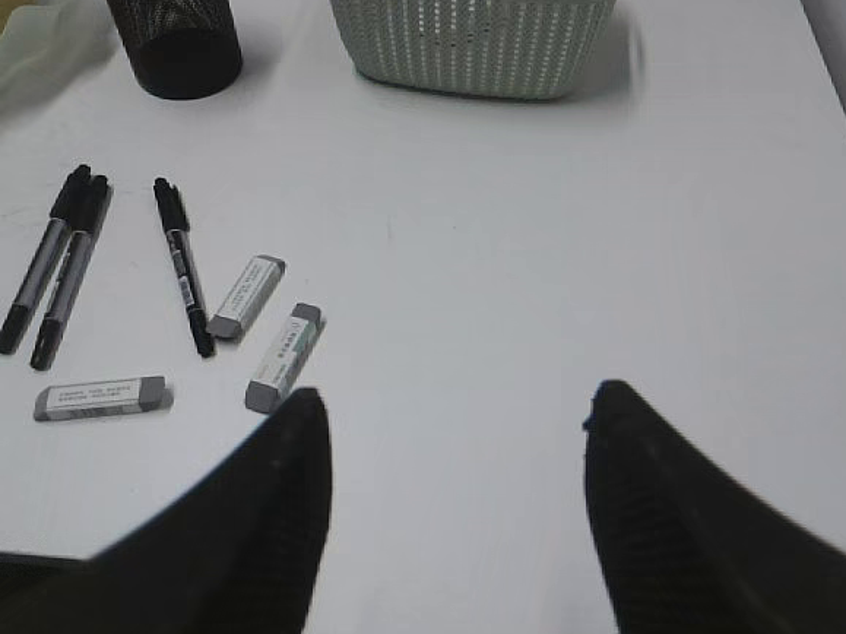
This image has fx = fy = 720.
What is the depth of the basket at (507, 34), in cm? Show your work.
Real size ~ 17.2 cm
Opposite edges: (341, 34), (598, 34)
Size in pixels = 598 - 341 = 257 px
Distance = focal length * real size / size in pixels = 720 * 17.2 / 257 = 48.2 cm
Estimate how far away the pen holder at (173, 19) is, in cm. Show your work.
Real size ~ 7.1 cm
Opposite edges: (122, 40), (230, 13)
Size in pixels = sqrt((230 - 122)**2 + (40 - 13)**2) = 111 px
Distance = focal length * real size / size in pixels = 720 * 7.1 / 111 = 46.1 cm
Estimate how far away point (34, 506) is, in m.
0.33
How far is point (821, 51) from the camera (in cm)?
58.5
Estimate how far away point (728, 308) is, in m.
0.41
